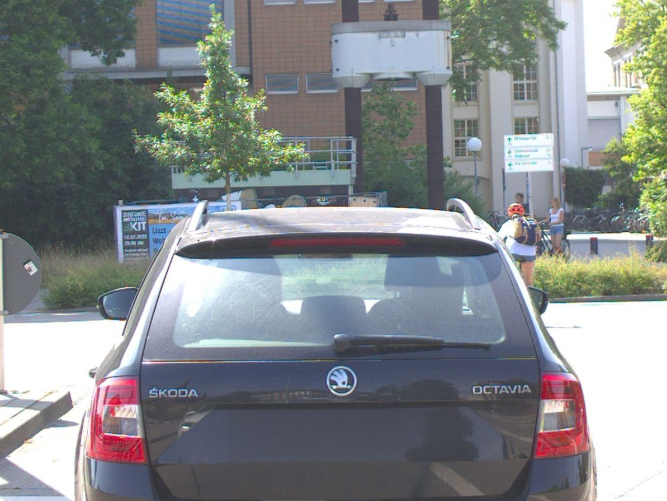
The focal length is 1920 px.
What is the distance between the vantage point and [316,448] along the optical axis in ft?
18.2

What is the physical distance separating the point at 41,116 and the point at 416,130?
1502 centimetres

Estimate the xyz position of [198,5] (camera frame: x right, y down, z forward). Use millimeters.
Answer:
(-5497, -9925, 78228)

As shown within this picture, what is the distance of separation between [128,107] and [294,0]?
59.2ft

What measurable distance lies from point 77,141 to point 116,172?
6.14 metres

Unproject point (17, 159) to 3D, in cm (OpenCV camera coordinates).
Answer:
(-846, -242, 5149)

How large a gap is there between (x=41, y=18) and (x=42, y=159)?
402 centimetres

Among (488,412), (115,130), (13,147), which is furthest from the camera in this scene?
(115,130)

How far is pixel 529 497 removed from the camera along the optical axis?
5613 mm

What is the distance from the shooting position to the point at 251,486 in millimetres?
5545

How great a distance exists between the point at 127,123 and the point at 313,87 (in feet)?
64.7

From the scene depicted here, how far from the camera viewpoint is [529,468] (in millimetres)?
5599

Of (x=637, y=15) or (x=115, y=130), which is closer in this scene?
(x=115, y=130)

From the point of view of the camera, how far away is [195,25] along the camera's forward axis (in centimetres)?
7814

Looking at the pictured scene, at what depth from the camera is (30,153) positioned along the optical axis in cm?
5154

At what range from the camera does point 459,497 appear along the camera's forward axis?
5.55 metres

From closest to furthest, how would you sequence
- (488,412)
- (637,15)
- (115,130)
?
(488,412)
(115,130)
(637,15)

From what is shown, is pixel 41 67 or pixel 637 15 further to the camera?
pixel 637 15

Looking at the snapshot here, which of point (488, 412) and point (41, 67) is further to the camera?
point (41, 67)

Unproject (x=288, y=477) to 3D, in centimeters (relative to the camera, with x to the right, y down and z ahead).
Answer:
(-13, 65, 552)

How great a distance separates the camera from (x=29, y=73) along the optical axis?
51.1m

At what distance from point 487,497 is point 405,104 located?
197 feet

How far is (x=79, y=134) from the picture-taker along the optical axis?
52362 millimetres
